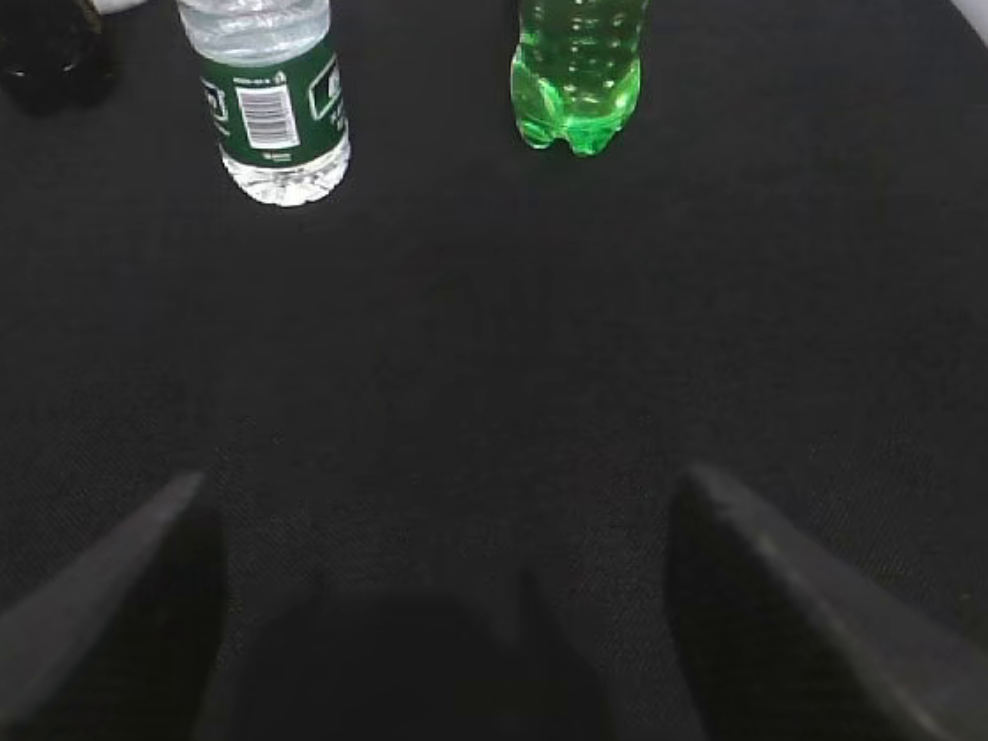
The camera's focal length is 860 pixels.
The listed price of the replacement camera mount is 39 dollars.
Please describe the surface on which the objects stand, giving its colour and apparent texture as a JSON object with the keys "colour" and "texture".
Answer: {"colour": "black", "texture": "finely woven, fabric-like"}
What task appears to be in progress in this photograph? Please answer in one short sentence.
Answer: A gripper appears to be positioned to approach or handle bottles, although it is not yet holding anything.
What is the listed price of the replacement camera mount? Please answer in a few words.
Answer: 39 dollars
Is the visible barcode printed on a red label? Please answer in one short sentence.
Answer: No, the label bearing the barcode is green.
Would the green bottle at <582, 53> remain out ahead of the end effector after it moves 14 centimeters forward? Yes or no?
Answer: Yes.
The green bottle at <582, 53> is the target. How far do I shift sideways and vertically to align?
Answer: 6.2 centimeters right, 3.7 centimeters up.
